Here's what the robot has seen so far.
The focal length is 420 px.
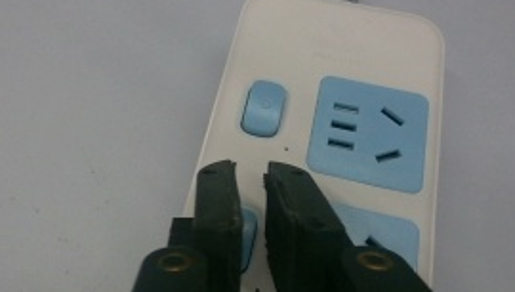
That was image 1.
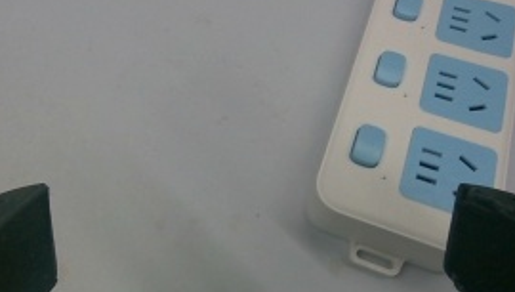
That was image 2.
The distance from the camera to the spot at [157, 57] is 9 inches.
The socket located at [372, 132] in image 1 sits 5 inches from the camera.
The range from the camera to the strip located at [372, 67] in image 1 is 5 inches.
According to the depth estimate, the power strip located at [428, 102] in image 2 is 7 inches from the camera.
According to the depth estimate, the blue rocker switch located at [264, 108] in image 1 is 5 inches from the camera.
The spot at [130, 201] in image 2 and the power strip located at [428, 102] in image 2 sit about 5 inches from each other.
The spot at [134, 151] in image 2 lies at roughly 8 inches from the camera.
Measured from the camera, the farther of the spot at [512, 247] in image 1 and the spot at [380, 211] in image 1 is the spot at [512, 247] in image 1.
